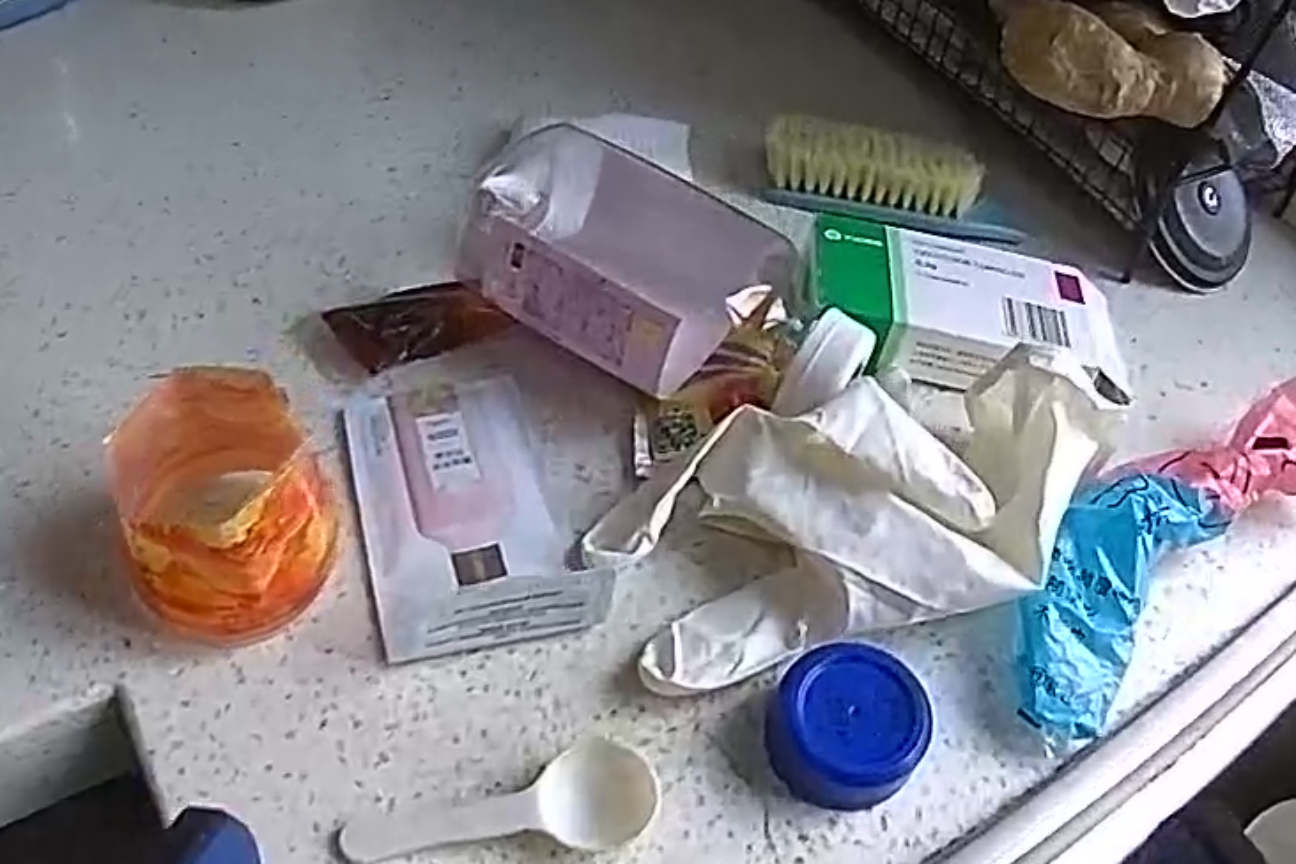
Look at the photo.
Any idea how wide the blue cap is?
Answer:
4.5 cm
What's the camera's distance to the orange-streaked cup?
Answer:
25.0 cm
